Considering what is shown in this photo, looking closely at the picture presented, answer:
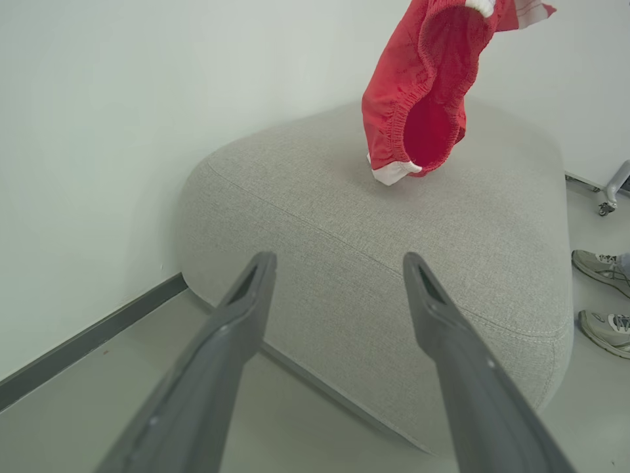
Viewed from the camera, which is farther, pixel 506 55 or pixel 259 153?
pixel 506 55

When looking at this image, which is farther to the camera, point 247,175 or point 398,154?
point 247,175

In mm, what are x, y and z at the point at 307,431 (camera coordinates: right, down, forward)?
(-12, 310, 489)

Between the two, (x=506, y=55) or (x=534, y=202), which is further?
(x=506, y=55)

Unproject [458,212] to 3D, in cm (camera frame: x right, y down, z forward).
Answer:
(18.7, -3.1, 40.6)

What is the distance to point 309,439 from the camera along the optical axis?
1.581 ft

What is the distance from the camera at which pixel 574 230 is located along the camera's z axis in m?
1.155

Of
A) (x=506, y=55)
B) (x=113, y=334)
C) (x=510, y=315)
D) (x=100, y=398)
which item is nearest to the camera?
(x=510, y=315)

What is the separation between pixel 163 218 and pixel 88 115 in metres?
0.199

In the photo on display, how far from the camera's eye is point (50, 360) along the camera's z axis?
478mm

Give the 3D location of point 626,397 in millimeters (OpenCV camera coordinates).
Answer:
(676, 348, 608)

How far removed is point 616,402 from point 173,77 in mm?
1009

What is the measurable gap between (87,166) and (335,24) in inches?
20.51

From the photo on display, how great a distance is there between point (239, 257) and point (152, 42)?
277mm

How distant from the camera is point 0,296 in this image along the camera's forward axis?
38.4 centimetres

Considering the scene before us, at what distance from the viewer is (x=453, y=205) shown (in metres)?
0.416

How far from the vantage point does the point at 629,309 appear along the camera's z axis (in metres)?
0.837

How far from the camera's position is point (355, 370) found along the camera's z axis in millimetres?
400

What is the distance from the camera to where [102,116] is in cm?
38.7

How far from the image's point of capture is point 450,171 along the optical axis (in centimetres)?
49.2

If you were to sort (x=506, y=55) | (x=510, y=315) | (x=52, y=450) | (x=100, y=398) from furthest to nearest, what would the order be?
(x=506, y=55) > (x=100, y=398) > (x=52, y=450) > (x=510, y=315)

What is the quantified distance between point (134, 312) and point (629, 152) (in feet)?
6.187

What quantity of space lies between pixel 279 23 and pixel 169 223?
1.239 feet
